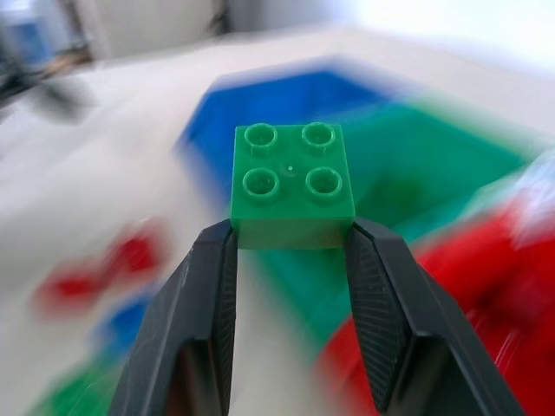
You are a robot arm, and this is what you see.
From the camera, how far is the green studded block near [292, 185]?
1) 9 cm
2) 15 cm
1) 9 cm
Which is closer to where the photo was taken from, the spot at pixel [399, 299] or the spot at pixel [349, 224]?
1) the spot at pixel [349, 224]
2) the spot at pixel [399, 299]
2) the spot at pixel [399, 299]
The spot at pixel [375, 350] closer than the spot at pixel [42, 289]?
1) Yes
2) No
1) Yes
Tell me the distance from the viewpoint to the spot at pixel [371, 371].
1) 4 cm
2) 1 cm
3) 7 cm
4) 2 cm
3) 7 cm
